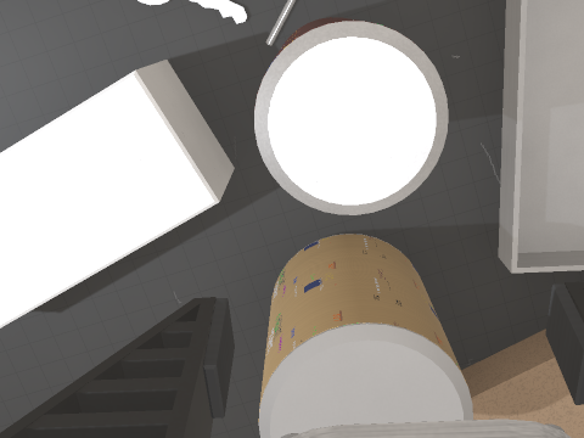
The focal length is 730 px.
Compute the depth of the can located at <351, 116> in camera coordinates.
Options: 54.2 cm | 32.4 cm | 19.3 cm
Answer: 19.3 cm
As seen in the photo, which lies farther from the camera: point <391, 338> or the block located at <65, 206>?
Options: point <391, 338> | the block located at <65, 206>
Answer: the block located at <65, 206>
Let me know the depth of point <355, 371>.
Options: 143.2 cm | 43.6 cm | 79.0 cm | 24.0 cm
Answer: 24.0 cm
What distance is point <270, 78> from the camera at?
Options: 37.9 cm | 19.3 cm
Answer: 19.3 cm
